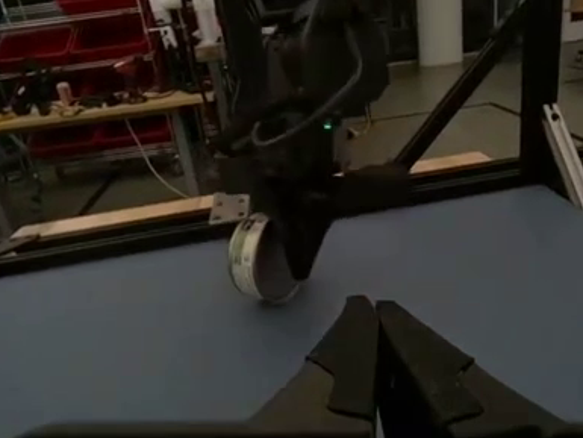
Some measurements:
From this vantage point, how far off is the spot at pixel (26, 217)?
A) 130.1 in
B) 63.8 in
A) 130.1 in
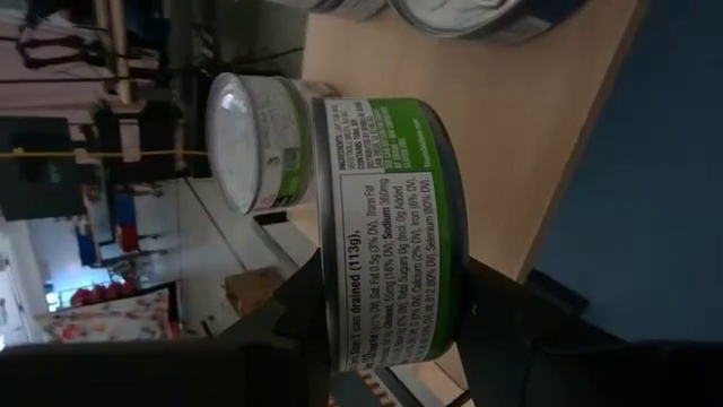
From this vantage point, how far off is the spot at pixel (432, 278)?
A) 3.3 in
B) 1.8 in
A) 3.3 in
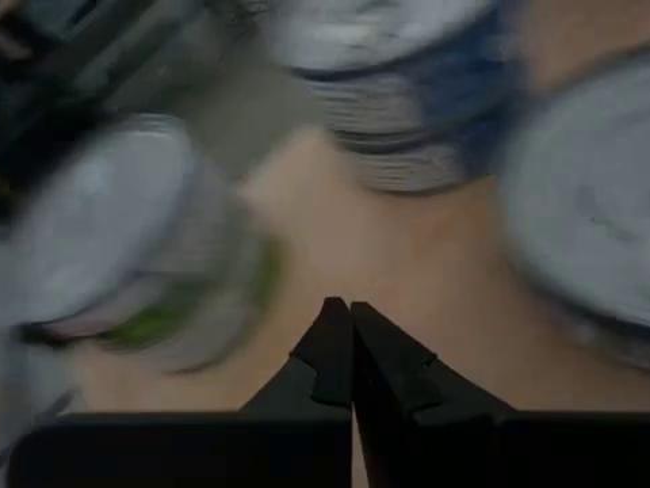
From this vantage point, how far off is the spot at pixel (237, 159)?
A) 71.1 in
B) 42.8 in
A) 71.1 in
